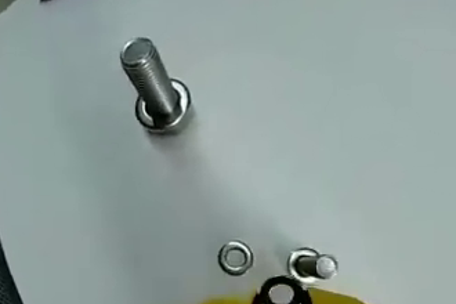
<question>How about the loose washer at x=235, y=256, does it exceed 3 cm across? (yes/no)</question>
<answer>No</answer>
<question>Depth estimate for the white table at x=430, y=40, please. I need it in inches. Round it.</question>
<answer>I'd say 9 in.</answer>
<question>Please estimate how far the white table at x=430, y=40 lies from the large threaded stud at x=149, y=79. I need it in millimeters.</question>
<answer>~232 mm</answer>
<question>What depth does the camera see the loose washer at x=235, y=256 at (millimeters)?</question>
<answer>About 157 mm.</answer>
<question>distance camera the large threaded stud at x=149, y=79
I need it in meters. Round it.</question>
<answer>Somewhere near 0.14 m.</answer>
